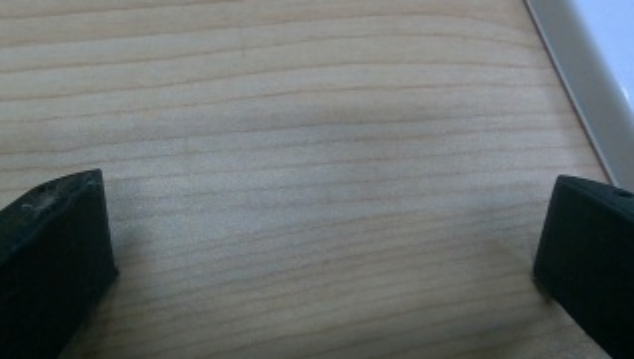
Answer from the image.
Query: Estimate how far the surface at <291, 19> lies from the surface at <77, 139> in the physical scene. Roughly is fine.
Result: 3 inches
Query: Next, the distance between the surface at <177, 73> and the surface at <552, 17>. Roughly is fine.
Result: 4 inches
Query: Tell me which of the surface at <263, 317> and the surface at <177, 73> is more distant from the lens.
Result: the surface at <177, 73>
Query: In the actual world, the surface at <125, 25> is how far from the tabletop at pixel <259, 135>? Roughly is fine.
Result: 2 inches
Query: Quick check: how far is the surface at <191, 45> from the surface at <263, 317>? Roughly is fine.
Result: 3 inches
Query: Of the surface at <291, 19> and the surface at <77, 139>, which lies nearer to the camera?
Result: the surface at <77, 139>
Query: Guess how far the tabletop at pixel <259, 135> is from the lens. Roughly is fine.
Result: 4 inches
Query: How far back from the lens is the surface at <125, 25>? Roughly is fine.
Result: 5 inches
